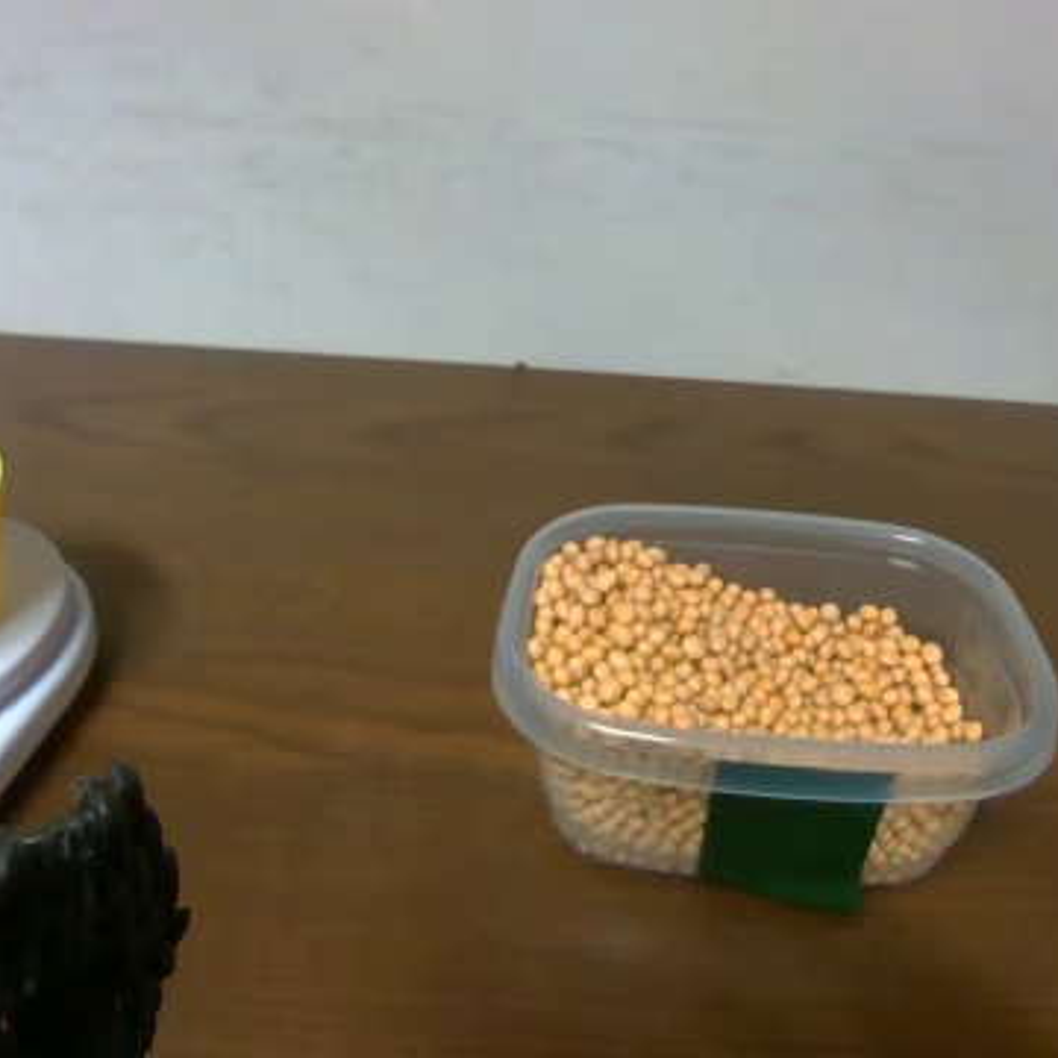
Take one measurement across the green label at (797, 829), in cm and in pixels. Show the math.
Physical span ≈ 4.7 cm
Opposite edges: (708, 809), (868, 846)
Span in the image = √((868 - 708)² + (846 - 809)²) = 164 px
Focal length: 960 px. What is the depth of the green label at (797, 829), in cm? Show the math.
Depth = focal length · physical span / span in the image = 960 · 4.7 / 164 = 27.5 cm
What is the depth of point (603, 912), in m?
0.276
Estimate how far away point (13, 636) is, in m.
0.307
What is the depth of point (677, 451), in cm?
52.9
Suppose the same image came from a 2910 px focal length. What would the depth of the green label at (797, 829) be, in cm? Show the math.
Depth = focal length · physical span / span in the image = 2910 · 4.7 / 164 = 83.4 cm
